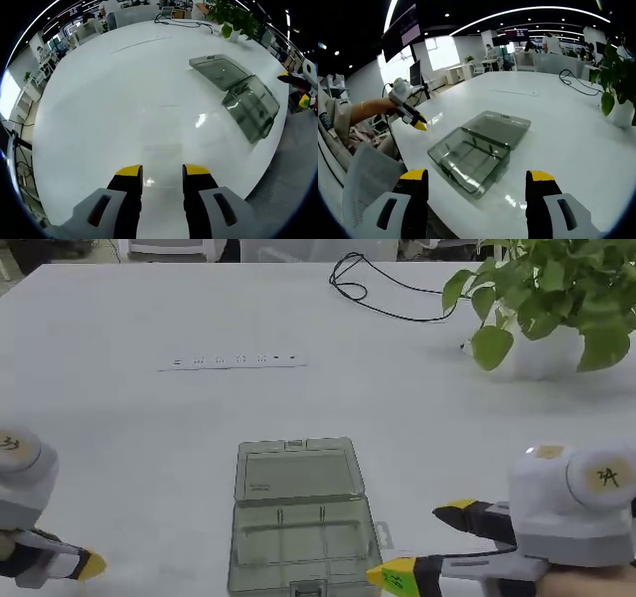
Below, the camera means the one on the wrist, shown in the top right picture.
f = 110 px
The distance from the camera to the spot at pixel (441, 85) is 4.81 meters.
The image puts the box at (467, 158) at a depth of 0.26 meters.
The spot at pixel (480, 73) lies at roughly 3.54 meters from the camera.
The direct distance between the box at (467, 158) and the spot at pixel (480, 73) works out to 3.68 meters.
